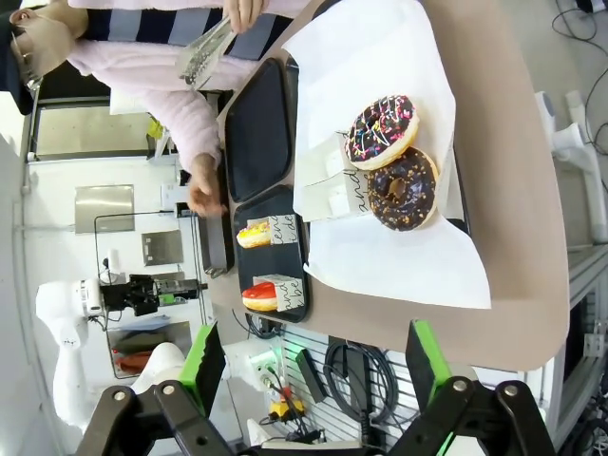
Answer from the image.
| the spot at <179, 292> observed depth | 0.794 metres |
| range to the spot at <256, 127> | 0.753 metres |
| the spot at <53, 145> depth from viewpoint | 3.188 metres |
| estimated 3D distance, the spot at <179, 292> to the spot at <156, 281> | 0.062 metres |
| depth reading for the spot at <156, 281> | 0.779 metres |
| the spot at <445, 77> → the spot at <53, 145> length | 4.329 metres |
